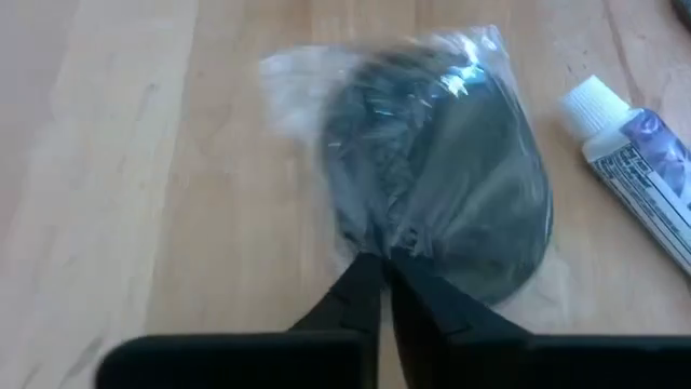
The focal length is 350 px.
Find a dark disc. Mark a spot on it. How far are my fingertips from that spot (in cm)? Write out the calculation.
Where the fingertips would meet: at (380, 260), depth ~ 11.0 cm
Dark disc: at (371, 243), depth ~ 11.0 cm
Ahead = object depth - fingertip depth = 11.0 - 11.0 = 0.0 cm
Right of the fingertips ~ -0.3 cm
Down from the fingertips ~ -0.5 cm
Total distance = sqrt(ahead**2 + right**2 + down**2) = sqrt(0.0**2 + (-0.3)**2 + (-0.5)**2) = 0.6 cm
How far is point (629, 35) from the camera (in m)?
0.161
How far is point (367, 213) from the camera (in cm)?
11.4
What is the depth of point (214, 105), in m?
0.130
